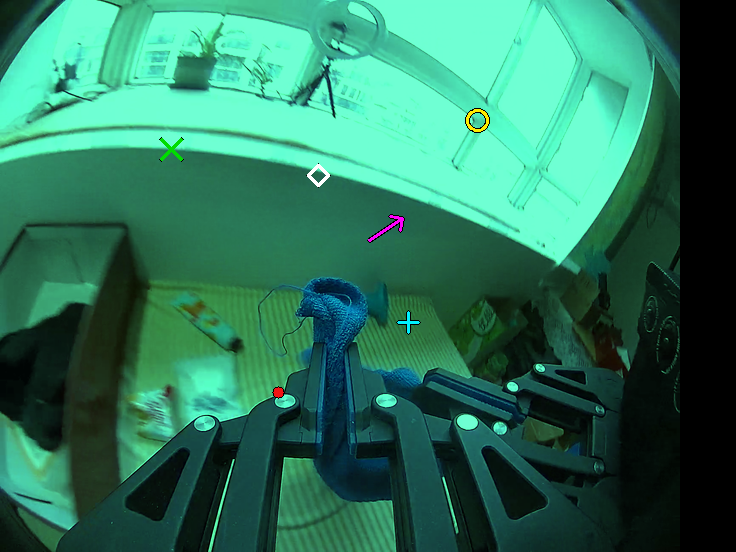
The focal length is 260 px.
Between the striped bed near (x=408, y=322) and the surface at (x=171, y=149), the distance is 42.7 cm.
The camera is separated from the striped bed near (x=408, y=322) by 43.9 cm.
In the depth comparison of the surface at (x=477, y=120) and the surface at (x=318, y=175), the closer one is the surface at (x=318, y=175).
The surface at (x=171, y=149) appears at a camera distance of 19.5 cm.
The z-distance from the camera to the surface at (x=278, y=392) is 27.3 cm.
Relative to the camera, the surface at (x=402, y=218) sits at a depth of 34.9 cm.
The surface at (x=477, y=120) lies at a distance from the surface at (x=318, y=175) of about 128.0 cm.
